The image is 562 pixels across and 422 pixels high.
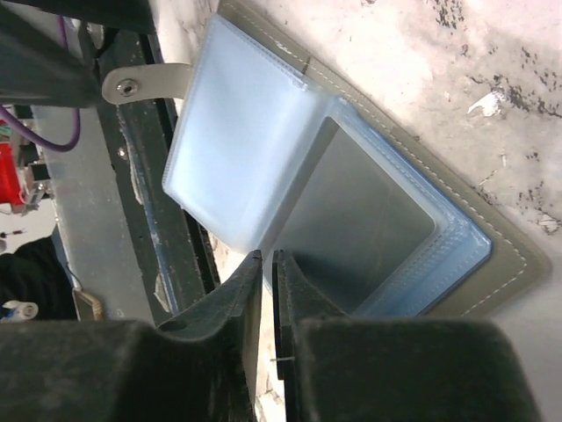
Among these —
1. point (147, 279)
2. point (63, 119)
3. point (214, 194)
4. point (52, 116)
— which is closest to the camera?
point (214, 194)

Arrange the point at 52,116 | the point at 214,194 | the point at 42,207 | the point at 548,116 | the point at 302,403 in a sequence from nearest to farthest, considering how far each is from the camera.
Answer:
the point at 302,403 → the point at 548,116 → the point at 214,194 → the point at 52,116 → the point at 42,207

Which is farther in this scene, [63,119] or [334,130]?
[63,119]

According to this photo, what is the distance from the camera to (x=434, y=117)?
4.08 inches

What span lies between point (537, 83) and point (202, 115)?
0.134 m

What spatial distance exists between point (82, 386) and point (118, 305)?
0.473 metres

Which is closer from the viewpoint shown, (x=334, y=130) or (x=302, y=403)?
(x=302, y=403)

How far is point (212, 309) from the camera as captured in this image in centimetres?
8.5

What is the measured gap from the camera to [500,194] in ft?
0.311

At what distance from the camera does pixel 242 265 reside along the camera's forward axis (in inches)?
4.95

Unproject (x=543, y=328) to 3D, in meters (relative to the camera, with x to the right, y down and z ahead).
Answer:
(0.072, 0.032, 0.094)

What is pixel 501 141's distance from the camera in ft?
0.301

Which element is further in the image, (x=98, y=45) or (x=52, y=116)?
(x=52, y=116)

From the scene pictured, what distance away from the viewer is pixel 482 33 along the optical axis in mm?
90

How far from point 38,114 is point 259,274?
0.671m

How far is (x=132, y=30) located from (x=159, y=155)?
14.1cm

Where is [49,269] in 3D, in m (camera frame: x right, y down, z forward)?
(-0.653, 0.156, 0.949)

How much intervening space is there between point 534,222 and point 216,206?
137mm

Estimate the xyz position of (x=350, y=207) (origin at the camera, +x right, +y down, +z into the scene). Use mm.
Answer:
(25, -2, 129)

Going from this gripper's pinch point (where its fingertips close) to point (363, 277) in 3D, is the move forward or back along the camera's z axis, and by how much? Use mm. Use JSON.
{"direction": "back", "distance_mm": 19}

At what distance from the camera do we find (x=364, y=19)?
4.47 inches

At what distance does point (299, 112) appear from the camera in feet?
0.443

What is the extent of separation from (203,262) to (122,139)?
0.141 metres

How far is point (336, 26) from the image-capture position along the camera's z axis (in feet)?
0.401

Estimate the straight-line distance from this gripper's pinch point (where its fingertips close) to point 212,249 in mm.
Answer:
90

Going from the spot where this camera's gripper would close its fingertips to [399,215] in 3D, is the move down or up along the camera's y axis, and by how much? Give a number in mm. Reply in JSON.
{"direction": "up", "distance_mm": 19}

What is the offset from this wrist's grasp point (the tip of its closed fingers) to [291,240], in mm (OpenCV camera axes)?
(9, -7, 5)
